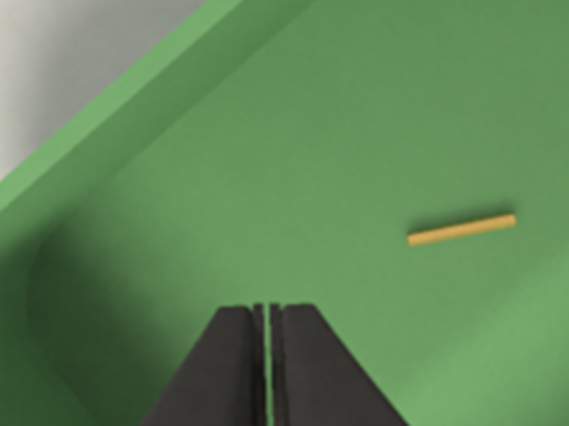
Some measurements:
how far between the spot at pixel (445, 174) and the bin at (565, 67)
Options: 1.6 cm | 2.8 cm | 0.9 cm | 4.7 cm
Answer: 4.7 cm
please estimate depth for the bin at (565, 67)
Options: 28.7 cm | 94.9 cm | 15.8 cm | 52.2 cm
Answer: 28.7 cm
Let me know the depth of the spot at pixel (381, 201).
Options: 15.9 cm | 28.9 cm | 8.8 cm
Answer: 28.9 cm
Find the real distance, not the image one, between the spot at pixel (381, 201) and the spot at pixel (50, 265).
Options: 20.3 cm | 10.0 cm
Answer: 10.0 cm
